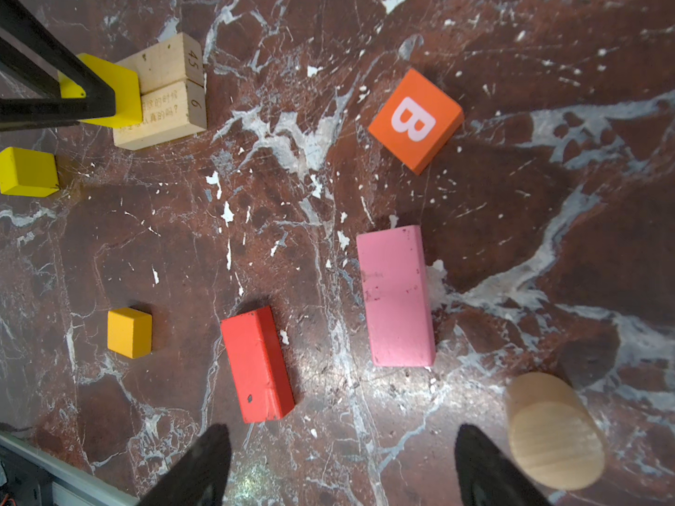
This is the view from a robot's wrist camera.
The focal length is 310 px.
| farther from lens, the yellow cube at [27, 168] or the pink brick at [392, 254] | The yellow cube |
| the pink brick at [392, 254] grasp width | 1.2 inches |
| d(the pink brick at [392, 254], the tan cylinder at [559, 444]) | 3.5 inches |
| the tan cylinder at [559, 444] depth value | 4.3 inches |
